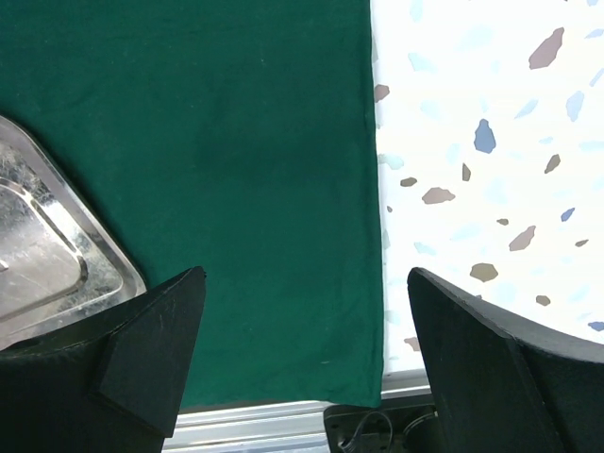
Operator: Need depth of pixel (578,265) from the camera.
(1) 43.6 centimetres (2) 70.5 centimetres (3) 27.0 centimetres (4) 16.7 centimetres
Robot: 3
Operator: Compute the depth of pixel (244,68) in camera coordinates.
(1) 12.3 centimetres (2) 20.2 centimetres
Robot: 2
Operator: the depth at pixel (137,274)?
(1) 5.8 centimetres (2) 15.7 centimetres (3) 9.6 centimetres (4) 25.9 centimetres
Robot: 4
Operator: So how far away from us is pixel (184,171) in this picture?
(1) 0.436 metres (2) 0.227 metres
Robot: 2
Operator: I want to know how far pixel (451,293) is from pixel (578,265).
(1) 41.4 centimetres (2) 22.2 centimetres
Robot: 2
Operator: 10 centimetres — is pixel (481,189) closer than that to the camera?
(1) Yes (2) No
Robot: 2
